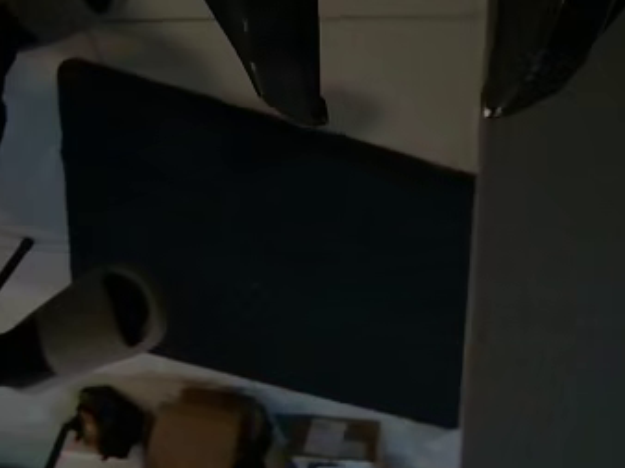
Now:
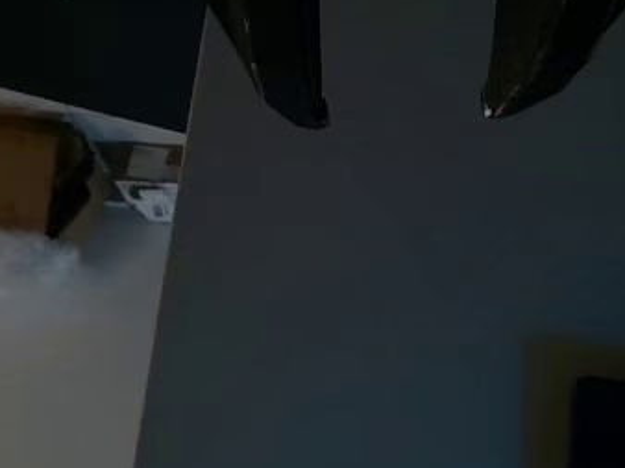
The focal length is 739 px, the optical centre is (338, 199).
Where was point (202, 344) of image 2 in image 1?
out of view
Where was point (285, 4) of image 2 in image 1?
on the gripper
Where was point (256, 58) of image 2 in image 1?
on the gripper
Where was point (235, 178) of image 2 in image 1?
out of view
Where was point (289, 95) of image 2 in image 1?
on the gripper
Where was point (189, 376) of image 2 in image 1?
out of view
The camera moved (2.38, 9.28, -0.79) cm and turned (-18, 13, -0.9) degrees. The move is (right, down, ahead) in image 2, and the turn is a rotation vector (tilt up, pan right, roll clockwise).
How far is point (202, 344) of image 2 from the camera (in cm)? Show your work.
Same point in image 1: out of view, so can't triangulate
Depth ≈ 25.7 cm
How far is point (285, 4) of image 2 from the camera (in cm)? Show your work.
Same point in image 1: it moves with the camera, so can't triangulate
Depth ≈ 8.2 cm
